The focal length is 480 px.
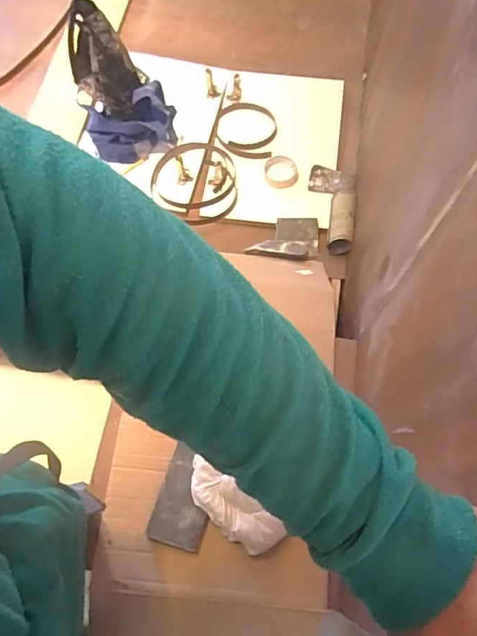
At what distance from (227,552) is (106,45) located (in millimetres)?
1036

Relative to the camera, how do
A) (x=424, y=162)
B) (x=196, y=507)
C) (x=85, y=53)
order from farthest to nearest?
(x=85, y=53), (x=196, y=507), (x=424, y=162)

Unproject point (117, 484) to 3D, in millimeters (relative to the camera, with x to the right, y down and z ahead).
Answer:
(-193, 267, 761)

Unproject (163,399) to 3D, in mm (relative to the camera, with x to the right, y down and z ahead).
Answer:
(-33, 36, 210)

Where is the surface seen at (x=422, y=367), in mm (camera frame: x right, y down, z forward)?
(197, 53, 511)

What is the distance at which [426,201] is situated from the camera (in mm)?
604

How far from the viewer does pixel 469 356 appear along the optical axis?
402 millimetres

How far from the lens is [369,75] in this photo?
4.303 ft

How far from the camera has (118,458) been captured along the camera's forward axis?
77.5 centimetres

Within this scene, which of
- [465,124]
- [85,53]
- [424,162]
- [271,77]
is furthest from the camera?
[271,77]

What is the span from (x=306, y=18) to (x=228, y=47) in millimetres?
248

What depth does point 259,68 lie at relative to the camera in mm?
1368

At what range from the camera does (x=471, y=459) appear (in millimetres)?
370

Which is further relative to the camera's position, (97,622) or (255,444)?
(97,622)

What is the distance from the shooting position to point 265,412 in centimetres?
21.7

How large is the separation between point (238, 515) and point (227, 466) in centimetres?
52.1

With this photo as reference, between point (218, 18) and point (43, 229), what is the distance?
1.52 meters

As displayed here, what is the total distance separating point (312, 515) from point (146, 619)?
1.985ft

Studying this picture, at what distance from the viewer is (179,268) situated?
20.1 cm

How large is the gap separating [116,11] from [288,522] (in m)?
1.83

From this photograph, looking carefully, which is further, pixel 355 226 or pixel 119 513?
pixel 355 226

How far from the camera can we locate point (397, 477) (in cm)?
22.8

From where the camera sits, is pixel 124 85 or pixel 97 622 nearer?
pixel 97 622
